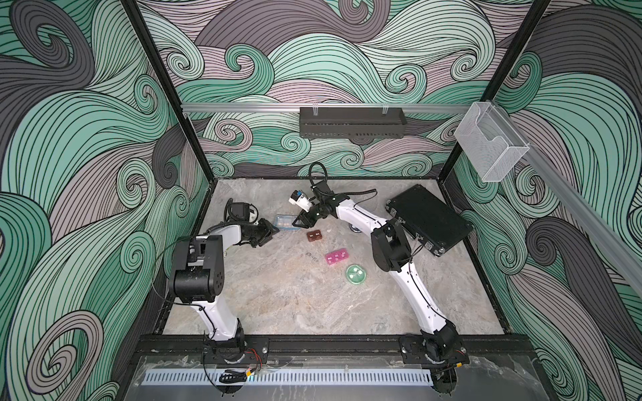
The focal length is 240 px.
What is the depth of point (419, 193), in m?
1.113
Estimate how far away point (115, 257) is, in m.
0.689
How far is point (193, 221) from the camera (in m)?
1.115
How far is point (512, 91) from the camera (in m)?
0.842
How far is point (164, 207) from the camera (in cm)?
90.9
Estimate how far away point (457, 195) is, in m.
1.158
